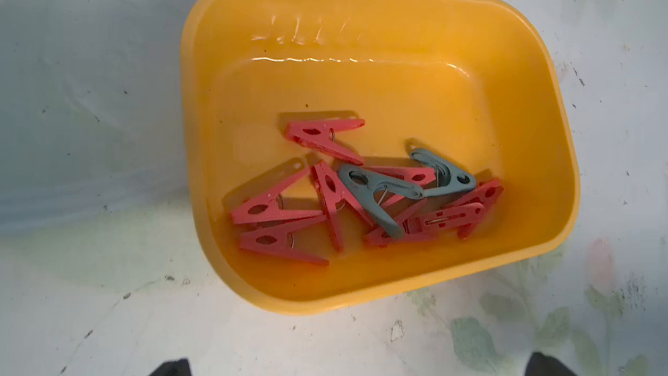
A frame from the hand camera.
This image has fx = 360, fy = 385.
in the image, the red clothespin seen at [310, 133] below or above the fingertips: above
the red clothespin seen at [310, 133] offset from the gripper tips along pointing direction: 6.3 inches
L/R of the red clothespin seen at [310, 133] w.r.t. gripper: left
